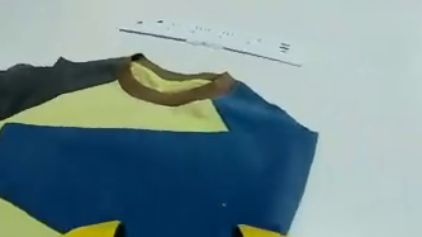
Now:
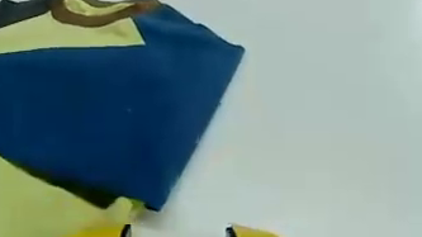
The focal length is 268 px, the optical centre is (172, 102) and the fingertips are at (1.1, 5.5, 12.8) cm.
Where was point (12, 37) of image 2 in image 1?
[78, 108]
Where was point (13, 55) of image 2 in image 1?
[82, 130]
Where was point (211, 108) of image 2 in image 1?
[295, 203]
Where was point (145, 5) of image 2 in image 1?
[221, 83]
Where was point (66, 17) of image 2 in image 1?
[136, 90]
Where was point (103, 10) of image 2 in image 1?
[177, 86]
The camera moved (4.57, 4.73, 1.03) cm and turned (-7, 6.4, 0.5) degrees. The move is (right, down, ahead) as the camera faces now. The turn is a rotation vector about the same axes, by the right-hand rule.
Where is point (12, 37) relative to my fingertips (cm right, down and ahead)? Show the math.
Same point in image 1: (78, 108)
Lens distortion: too large to triangulate
Depth: about 25.6 cm
Right of the camera: about -18.0 cm
Down from the camera: about -7.4 cm
Offset = (right, down, depth) - fingertips = (-18.0, -7.4, 25.6) - (1.1, 5.5, 12.8) = (-19.1, -12.9, 12.8) cm
Between the fingers? no
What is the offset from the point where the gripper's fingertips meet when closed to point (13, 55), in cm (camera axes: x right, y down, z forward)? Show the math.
Same point in image 1: (82, 130)
Lens distortion: too large to triangulate
Depth: about 22.9 cm
Right of the camera: about -15.8 cm
Down from the camera: about -4.8 cm
Offset = (right, down, depth) - fingertips = (-15.8, -4.8, 22.9) - (1.1, 5.5, 12.8) = (-16.9, -10.3, 10.1) cm
Between the fingers? no
